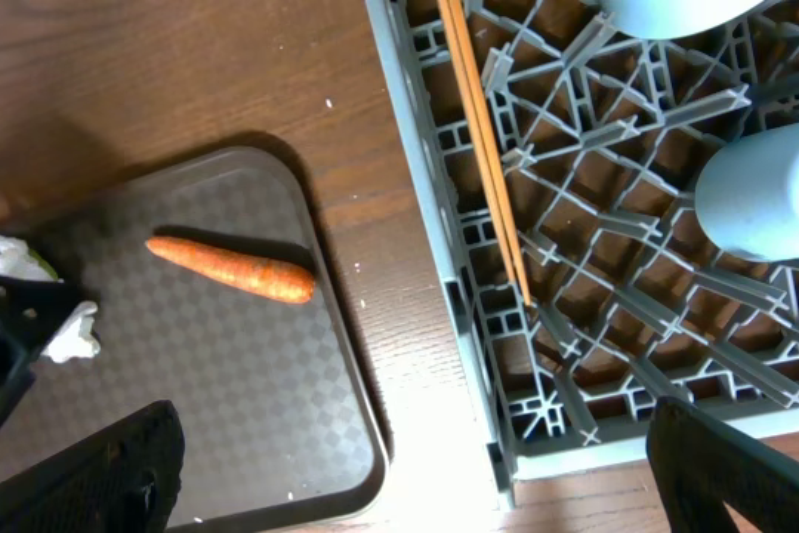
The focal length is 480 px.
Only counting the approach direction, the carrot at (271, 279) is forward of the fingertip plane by 24cm.
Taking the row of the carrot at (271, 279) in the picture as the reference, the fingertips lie below it.
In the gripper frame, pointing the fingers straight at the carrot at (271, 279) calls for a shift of 10cm left and 8cm down.
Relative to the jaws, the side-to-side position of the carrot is 10cm left.
